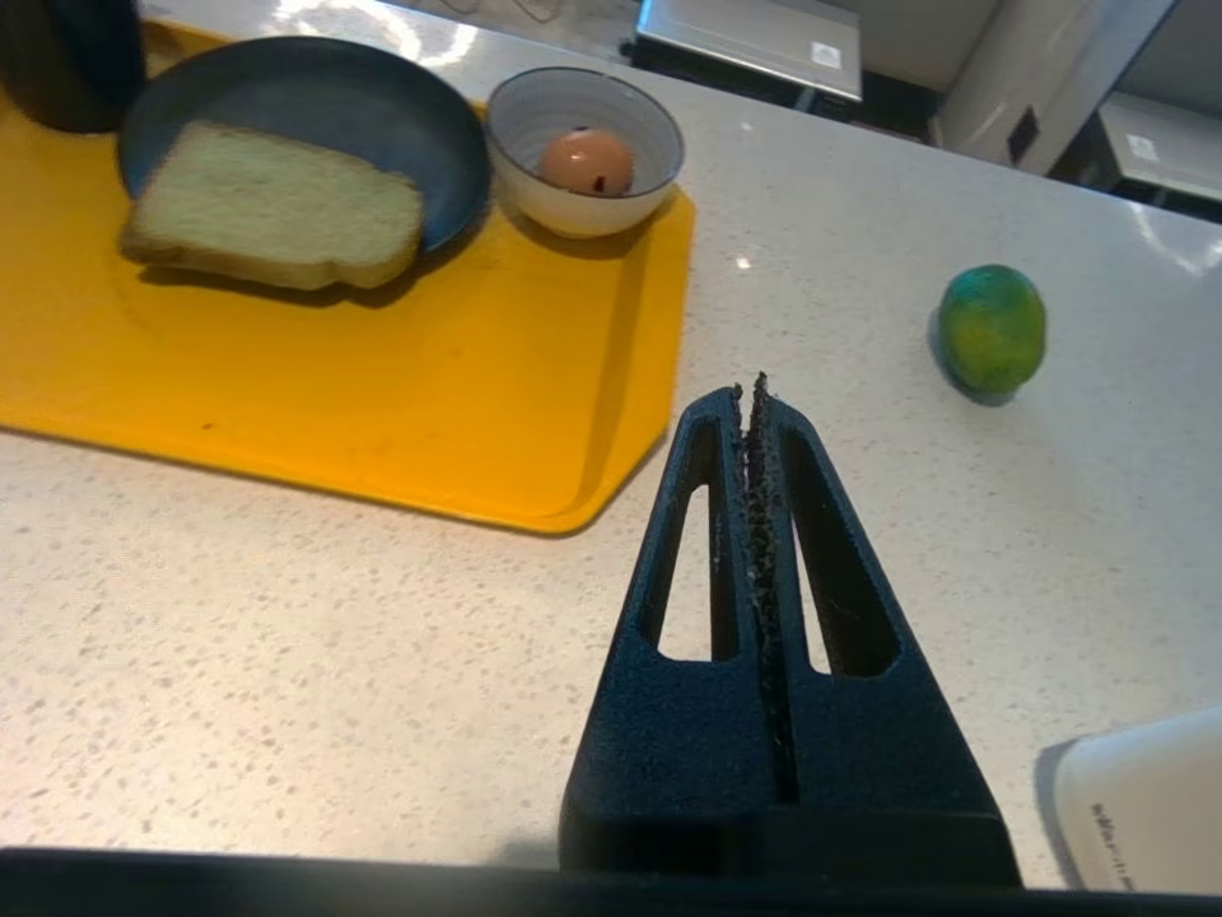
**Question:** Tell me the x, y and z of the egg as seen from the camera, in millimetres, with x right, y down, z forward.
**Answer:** (-44, -182, 483)

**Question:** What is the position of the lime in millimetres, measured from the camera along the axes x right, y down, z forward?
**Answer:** (194, -81, 474)

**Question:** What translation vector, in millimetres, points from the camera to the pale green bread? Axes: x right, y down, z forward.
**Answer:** (-202, -137, 424)

